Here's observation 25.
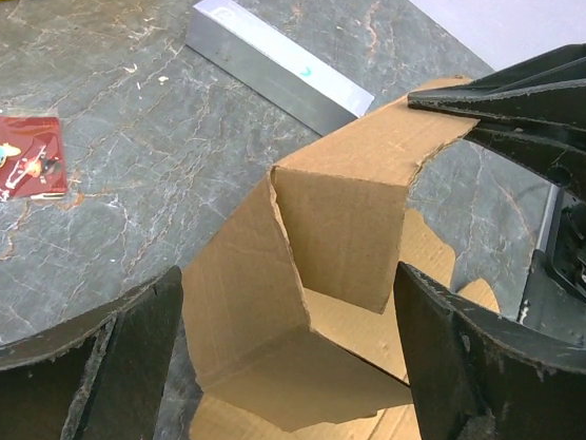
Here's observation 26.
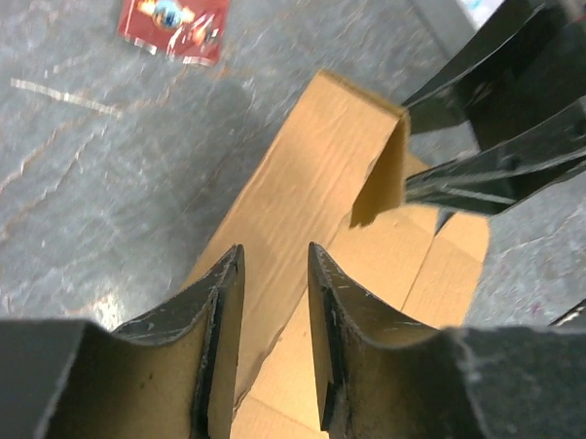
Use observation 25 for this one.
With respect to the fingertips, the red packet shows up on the left side of the frame.
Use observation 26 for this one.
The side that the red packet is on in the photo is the left.
